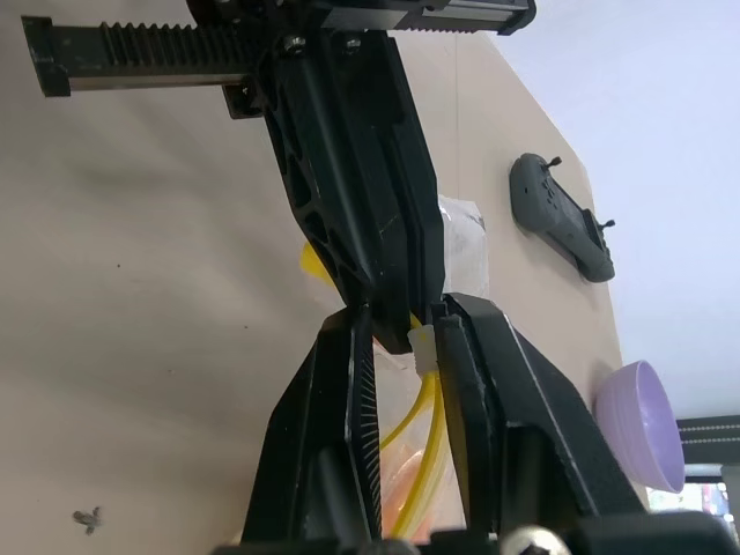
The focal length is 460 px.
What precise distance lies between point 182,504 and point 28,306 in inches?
3.30

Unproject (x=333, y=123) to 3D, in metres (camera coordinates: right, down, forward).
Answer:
(-0.007, -0.035, 0.104)

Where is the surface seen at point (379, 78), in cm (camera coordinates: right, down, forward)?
(0.3, -4.8, 10.8)

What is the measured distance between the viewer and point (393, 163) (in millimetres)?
102

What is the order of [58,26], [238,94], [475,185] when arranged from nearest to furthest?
[58,26] → [238,94] → [475,185]

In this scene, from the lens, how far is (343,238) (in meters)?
0.10

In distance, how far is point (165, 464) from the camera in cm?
15.9

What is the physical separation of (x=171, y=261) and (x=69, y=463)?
0.08m

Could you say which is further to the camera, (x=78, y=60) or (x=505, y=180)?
(x=505, y=180)

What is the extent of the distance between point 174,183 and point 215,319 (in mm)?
60

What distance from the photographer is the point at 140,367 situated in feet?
0.53

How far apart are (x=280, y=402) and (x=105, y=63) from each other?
0.274 ft

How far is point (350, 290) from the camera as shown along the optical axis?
103mm

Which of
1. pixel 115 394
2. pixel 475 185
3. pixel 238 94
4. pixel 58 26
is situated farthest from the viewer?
pixel 475 185

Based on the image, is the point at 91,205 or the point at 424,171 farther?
the point at 91,205

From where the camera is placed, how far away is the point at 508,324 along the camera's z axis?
0.08m

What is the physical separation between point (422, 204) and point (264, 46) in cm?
5.3

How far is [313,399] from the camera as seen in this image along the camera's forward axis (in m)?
0.07

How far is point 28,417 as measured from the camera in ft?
0.44

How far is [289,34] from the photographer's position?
10.1cm

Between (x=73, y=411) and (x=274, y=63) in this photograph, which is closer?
(x=274, y=63)

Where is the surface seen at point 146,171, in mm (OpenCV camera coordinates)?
(-88, -42, 182)

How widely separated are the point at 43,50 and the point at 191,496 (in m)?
0.14
